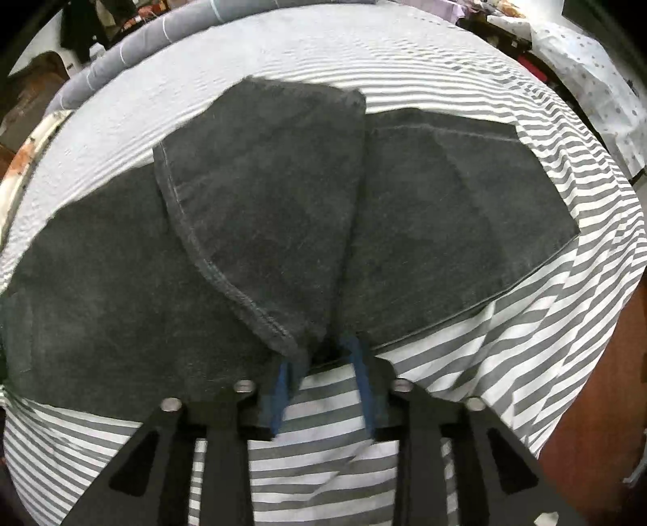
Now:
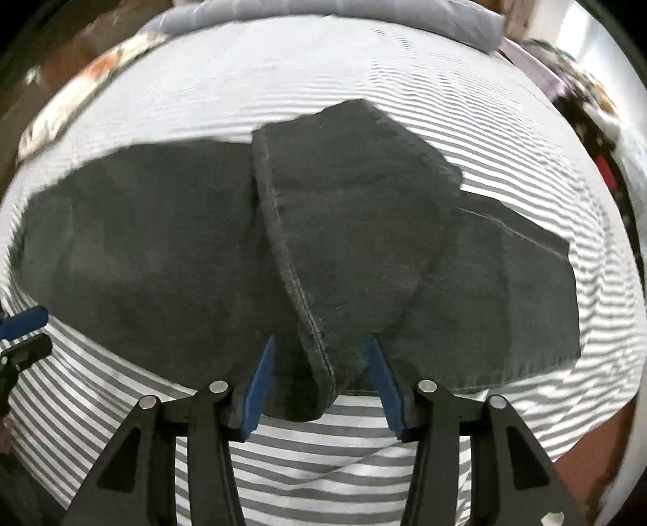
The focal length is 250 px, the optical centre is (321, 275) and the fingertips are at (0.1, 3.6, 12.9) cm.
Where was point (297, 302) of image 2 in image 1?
[219, 284]
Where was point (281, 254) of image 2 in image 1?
[193, 246]
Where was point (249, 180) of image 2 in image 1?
[158, 192]
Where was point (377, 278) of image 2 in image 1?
[302, 225]
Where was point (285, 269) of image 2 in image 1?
[199, 260]
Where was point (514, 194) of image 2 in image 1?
[434, 99]
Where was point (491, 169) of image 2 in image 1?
[401, 87]
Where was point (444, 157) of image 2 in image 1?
[340, 89]
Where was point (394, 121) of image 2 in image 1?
[284, 81]
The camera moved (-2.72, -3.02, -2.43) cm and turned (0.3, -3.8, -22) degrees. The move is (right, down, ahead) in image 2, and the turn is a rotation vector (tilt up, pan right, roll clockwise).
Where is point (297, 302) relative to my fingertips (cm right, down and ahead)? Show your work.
Same point in image 1: (219, 284)
Lens distortion: small
With the camera's turn undone = (219, 284) rotated by (-0.3, 3.8, 22) degrees = (241, 250)
Disparity in x = 241 - 297 = -56 px
Pixels from centre = 241 - 321 = -80 px
Depth = (focal length · move right - pixels from centre · move ahead) / disparity = (250 · (-2.72) - (-80) · (-2.43)) / (-56) = (-680 - 194.4) / (-56) = -874.4 / (-56) = 15.6 cm
Right of the camera = (x - centre x) · depth / focal length = (297 - 321) · 15.6 / 250 = -1.5 cm
Down from the camera = (y - centre y) · depth / focal length = (302 - 275) · 15.6 / 250 = 1.7 cm
Offset = (right, down, depth) - fingertips = (-1.5, 1.7, 15.6) - (0.1, 3.6, 12.9) = (-1.6, -1.9, 2.7) cm
Between the fingers? no
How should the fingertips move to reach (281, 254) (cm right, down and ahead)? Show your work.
Same point in image 1: (193, 246)
Lens distortion: too large to triangulate
Depth by eye ≈ 17.5 cm
Right of the camera = (x - centre x) · depth / focal length = (281 - 321) · 17.5 / 250 = -2.8 cm
Down from the camera = (y - centre y) · depth / focal length = (254 - 275) · 17.5 / 250 = -1.5 cm
Offset = (right, down, depth) - fingertips = (-2.8, -1.5, 17.5) - (0.1, 3.6, 12.9) = (-2.9, -5.1, 4.6) cm
Between the fingers? no
